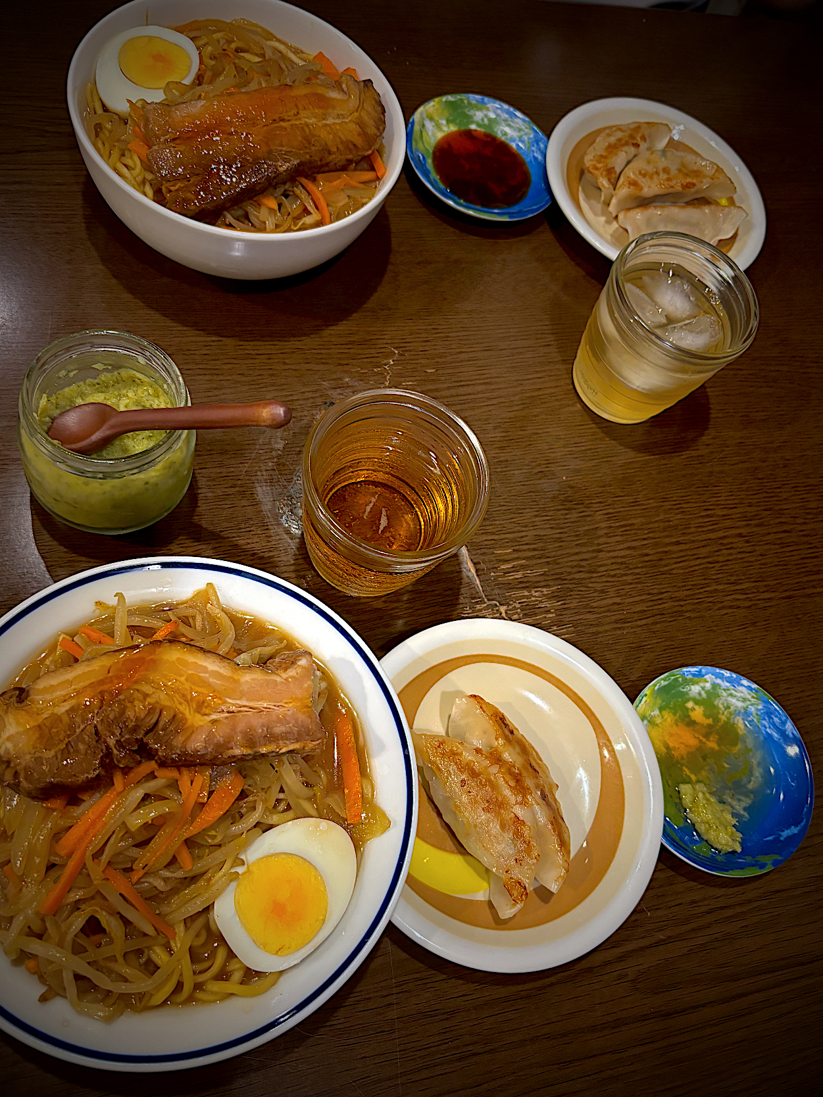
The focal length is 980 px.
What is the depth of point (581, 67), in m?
0.654
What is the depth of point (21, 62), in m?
0.522
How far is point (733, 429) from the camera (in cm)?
55.7
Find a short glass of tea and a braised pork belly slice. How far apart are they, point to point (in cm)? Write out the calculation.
Short glass of tea: pixel (389, 489), depth ≈ 45.4 cm
Braised pork belly slice: pixel (257, 141), depth ≈ 46.9 cm
Difference across the image ≈ 17.9 cm
Depth difference = 46.9 - 45.4 = 1.5 cm
Straight-line distance = √(difference across the image² + depth difference²) = √(17.9² + 1.5²) = 18.0 cm
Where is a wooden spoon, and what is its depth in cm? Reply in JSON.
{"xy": [189, 418], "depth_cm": 37.3}
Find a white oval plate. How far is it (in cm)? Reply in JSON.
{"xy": [581, 777], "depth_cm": 43.4}
